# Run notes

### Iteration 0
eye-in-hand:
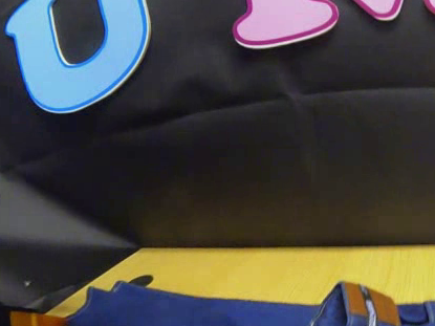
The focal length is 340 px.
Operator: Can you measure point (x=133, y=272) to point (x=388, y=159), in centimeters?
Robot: 43.5 centimetres
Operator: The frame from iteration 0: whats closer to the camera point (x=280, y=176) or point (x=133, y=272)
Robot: Point (x=280, y=176)

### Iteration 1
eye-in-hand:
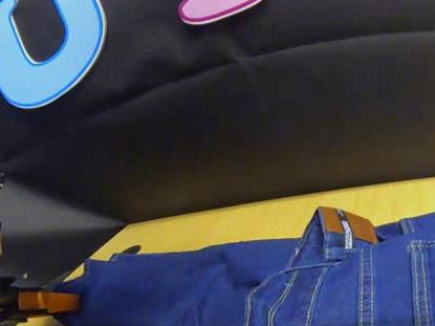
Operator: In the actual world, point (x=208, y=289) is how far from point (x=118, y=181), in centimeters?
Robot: 32.1 centimetres
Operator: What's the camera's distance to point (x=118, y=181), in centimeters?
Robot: 56.9 centimetres
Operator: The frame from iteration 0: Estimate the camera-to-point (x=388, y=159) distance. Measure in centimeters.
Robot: 33.3 centimetres
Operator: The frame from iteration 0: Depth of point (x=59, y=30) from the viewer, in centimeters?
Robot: 44.6 centimetres
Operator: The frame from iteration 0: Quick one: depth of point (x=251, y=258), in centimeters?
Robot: 45.7 centimetres
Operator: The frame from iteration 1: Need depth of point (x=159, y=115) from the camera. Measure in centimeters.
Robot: 47.4 centimetres
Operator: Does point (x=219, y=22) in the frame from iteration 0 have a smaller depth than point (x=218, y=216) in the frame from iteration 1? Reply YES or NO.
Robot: YES
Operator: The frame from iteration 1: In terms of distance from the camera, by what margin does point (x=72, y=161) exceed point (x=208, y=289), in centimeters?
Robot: 25.9 centimetres
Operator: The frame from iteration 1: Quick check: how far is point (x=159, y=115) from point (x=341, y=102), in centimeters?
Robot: 24.4 centimetres
